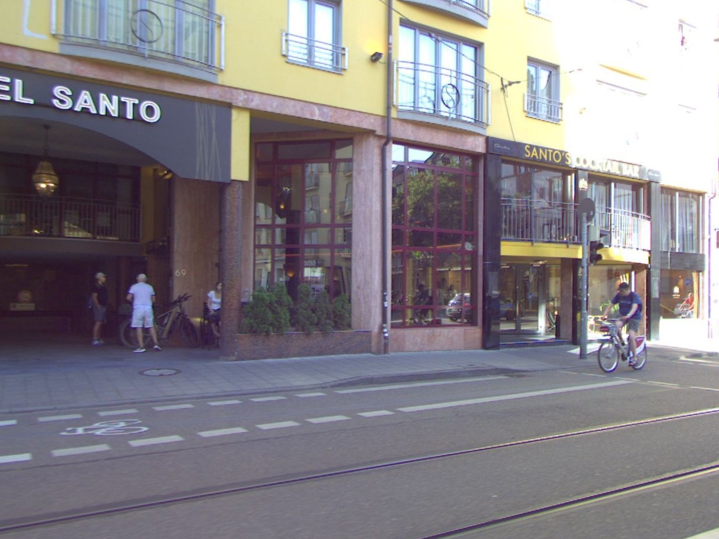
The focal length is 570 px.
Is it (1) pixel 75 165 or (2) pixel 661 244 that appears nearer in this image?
(1) pixel 75 165

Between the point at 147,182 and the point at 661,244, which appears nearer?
the point at 147,182

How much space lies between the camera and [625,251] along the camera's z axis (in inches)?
679

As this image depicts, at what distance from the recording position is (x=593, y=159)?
17.0 metres

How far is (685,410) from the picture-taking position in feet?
24.6

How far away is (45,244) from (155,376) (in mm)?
8287

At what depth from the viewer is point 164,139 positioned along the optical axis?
10680mm

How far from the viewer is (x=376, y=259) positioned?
43.1ft

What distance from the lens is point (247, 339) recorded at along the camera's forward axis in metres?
11.5

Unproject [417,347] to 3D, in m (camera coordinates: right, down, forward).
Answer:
(1.35, 1.79, 13.44)

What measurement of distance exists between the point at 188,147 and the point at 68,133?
533cm

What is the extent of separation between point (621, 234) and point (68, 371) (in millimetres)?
14955

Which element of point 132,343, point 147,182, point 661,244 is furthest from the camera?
point 661,244

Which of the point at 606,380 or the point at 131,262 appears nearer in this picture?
the point at 606,380

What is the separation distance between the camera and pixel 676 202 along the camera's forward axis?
65.8 ft

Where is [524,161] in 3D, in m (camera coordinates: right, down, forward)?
(4.57, -2.89, 15.96)

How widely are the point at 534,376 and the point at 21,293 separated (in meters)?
25.8

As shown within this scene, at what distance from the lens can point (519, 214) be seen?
1614cm

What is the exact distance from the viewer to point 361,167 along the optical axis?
1313cm

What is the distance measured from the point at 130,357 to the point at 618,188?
15.4 m

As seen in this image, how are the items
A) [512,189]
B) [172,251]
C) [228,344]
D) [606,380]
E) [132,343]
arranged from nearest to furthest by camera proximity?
[606,380], [228,344], [132,343], [172,251], [512,189]

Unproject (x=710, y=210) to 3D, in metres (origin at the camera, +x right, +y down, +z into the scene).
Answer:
(12.47, -2.02, 20.67)

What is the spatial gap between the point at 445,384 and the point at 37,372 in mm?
6709
